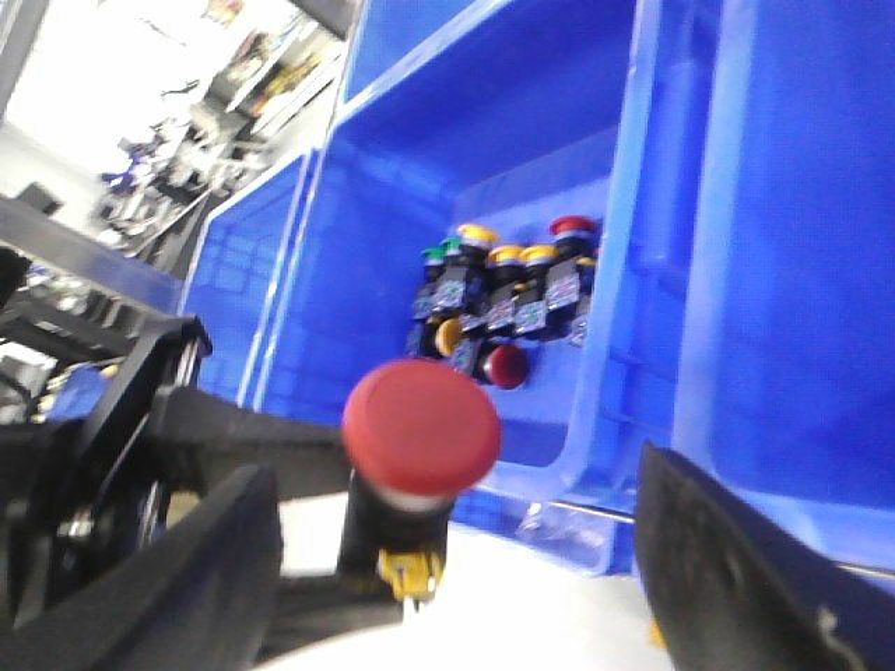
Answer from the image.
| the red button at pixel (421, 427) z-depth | 162 mm |
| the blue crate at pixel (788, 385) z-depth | 266 mm |
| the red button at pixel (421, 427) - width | 38 mm |
